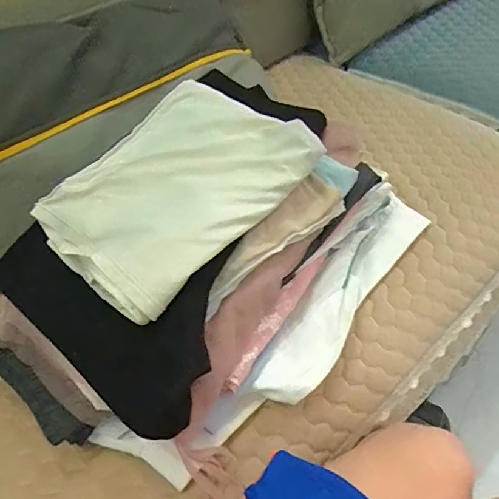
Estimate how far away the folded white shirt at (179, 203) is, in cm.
53.5
